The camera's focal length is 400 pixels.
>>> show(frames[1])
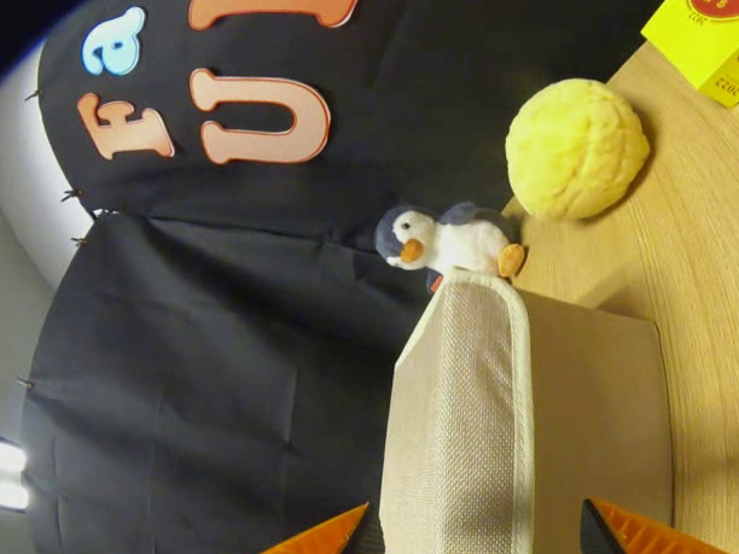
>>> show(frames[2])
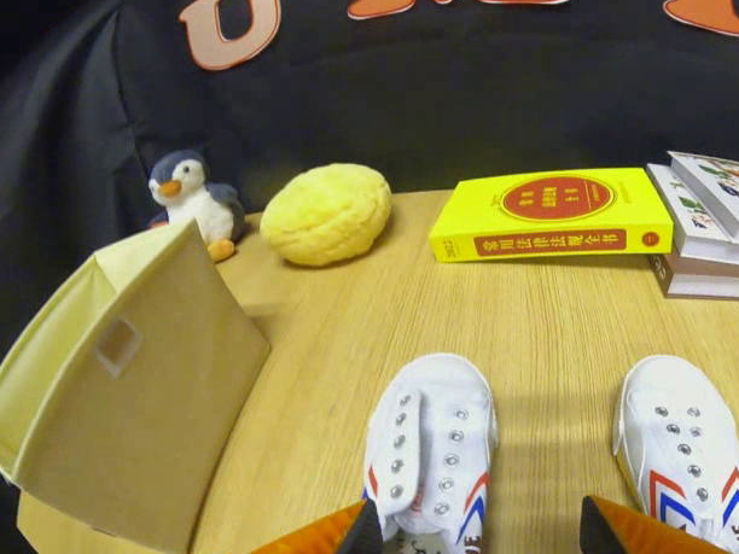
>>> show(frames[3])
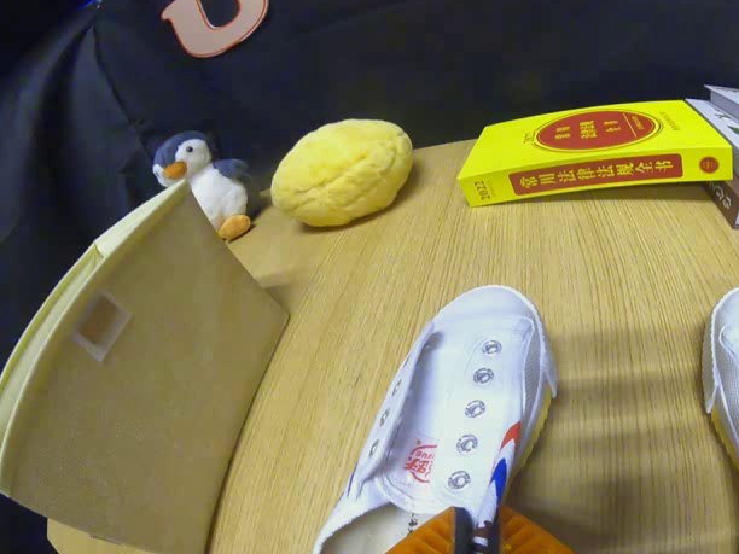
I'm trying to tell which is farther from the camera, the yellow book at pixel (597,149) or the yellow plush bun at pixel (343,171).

the yellow plush bun

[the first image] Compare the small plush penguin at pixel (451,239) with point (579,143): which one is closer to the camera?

point (579,143)

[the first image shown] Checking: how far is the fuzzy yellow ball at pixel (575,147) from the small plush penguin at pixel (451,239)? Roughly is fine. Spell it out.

twenty-eight centimetres

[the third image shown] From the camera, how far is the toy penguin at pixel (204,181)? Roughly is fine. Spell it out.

fifty-eight centimetres

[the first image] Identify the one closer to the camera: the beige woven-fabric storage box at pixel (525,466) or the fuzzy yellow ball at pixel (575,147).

the beige woven-fabric storage box

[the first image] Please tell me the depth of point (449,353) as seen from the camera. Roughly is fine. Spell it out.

twenty centimetres

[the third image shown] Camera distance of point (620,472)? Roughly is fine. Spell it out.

fifteen centimetres

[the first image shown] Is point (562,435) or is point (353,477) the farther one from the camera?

point (353,477)

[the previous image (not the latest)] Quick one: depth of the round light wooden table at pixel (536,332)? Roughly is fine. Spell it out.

thirty-three centimetres

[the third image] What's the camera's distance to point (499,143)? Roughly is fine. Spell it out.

forty-two centimetres

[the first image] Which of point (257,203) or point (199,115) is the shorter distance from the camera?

point (199,115)

